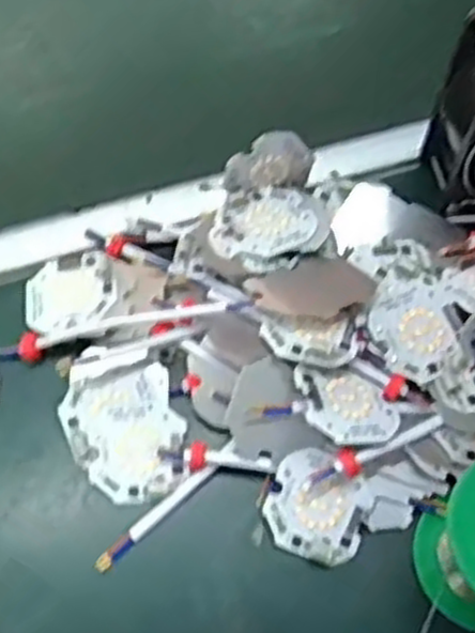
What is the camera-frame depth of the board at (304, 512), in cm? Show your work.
Edges: (315, 447), (315, 562)
Physical size parallel to the image plane ≈ 5.4 cm
Size in the image = 562 − 447 = 115 px
Focal length ≈ 850 px
Distance from the camera = focal length × physical size / size in the image = 850 × 5.4 / 115 = 39.9 cm
